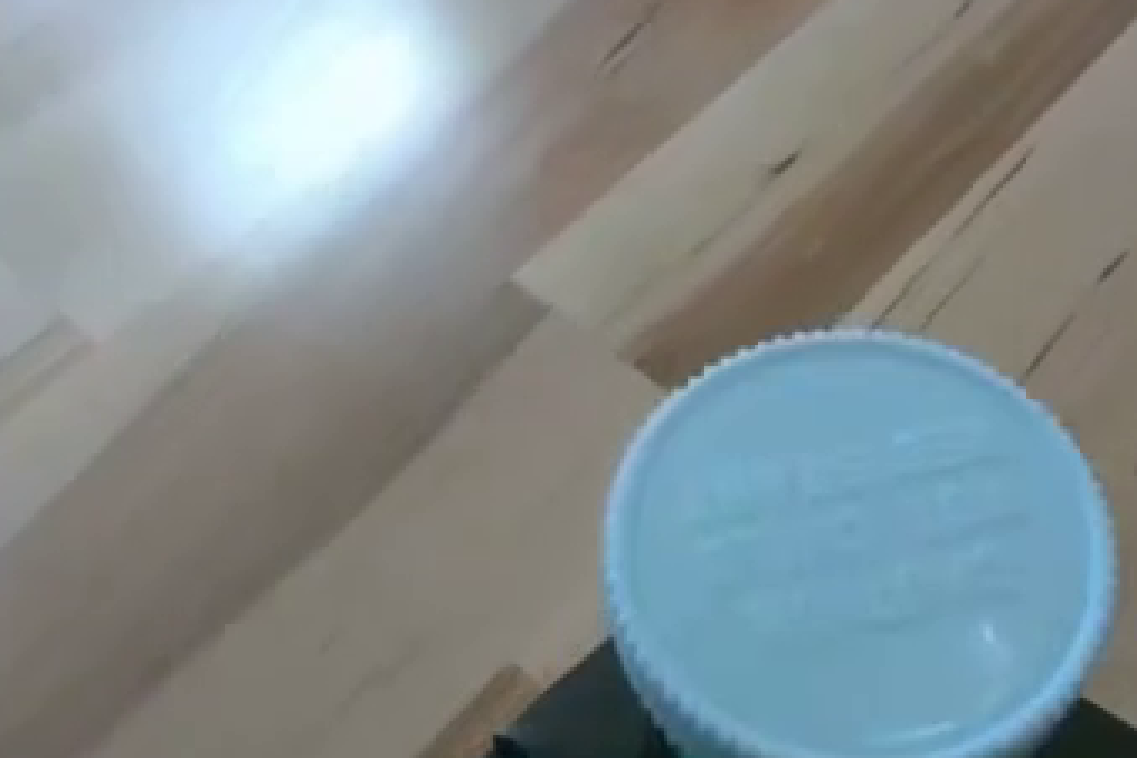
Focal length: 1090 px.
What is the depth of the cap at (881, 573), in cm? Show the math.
Actual size ≈ 2.8 cm
Edge pixels: (605, 573), (1111, 573)
Apparent size = 1111 − 605 = 506 px
Distance from the camera = focal length × actual size ÷ apparent size = 1090 × 2.8 ÷ 506 = 6.0 cm
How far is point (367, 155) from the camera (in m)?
0.17
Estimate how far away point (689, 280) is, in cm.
15.1
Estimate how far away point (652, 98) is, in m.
0.17
